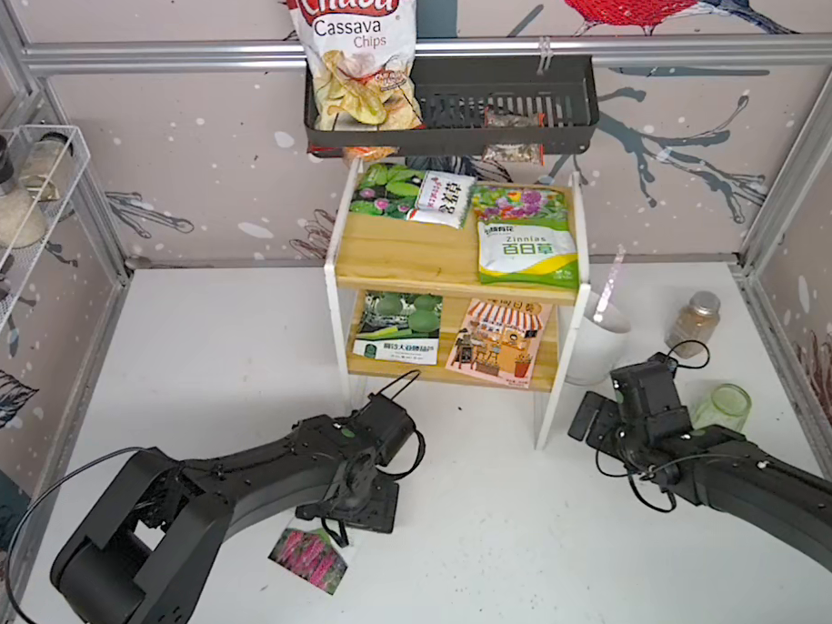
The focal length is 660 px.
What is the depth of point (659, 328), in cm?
112.8
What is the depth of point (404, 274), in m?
0.760
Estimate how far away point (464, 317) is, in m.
0.941
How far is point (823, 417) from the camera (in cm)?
107.5
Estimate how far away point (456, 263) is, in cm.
76.5
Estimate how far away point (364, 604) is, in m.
0.849
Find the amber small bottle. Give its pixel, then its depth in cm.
(695, 322), 103.5 cm
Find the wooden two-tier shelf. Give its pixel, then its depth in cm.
(446, 280), 75.5 cm
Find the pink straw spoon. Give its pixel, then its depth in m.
(603, 301), 1.035 m
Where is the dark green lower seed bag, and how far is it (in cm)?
(405, 328), 93.0 cm
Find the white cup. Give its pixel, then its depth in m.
(616, 319), 1.028 m
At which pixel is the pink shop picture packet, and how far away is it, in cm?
(502, 340), 91.2 cm
